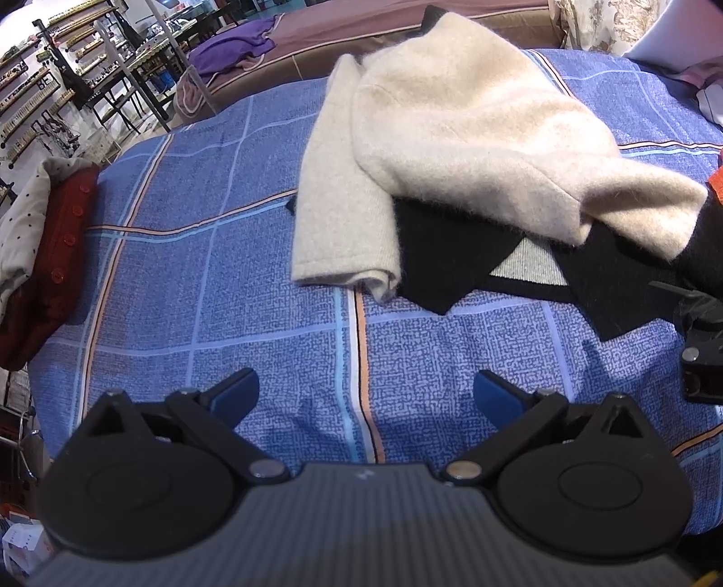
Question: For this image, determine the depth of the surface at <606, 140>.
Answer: The camera is 23.5 centimetres from the surface at <606, 140>.

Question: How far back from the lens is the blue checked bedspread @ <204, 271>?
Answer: 34.0 centimetres.

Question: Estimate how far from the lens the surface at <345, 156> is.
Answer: 28.9 centimetres.

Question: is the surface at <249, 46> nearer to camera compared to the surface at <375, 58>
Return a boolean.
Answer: false

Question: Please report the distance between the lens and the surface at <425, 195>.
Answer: Looks like 27.3 centimetres.

